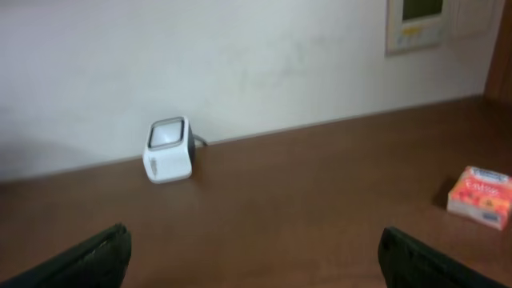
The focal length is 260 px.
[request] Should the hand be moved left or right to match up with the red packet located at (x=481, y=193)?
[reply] Right
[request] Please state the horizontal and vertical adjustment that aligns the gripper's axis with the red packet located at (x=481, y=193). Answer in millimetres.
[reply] Right: 268 millimeters, down: 109 millimeters
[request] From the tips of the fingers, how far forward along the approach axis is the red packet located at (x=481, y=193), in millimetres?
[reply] 182 millimeters
